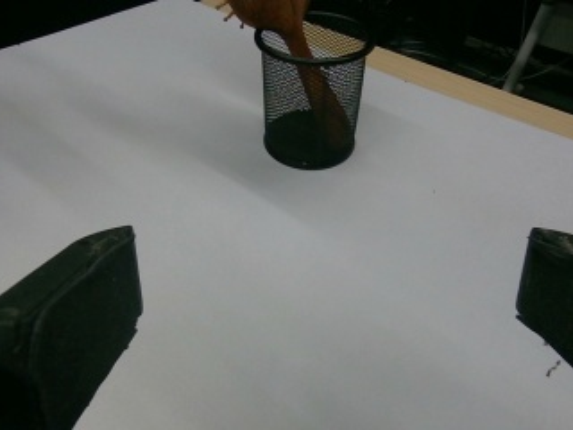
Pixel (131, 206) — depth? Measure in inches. 11.8 in.
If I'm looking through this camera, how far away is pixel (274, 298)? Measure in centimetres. 24.7 cm.
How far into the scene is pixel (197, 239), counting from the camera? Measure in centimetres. 27.8 cm.
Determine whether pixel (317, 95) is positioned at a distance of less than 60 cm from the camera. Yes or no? Yes.
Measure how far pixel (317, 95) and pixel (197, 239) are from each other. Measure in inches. 5.3 in.
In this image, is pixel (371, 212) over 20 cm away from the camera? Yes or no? Yes.
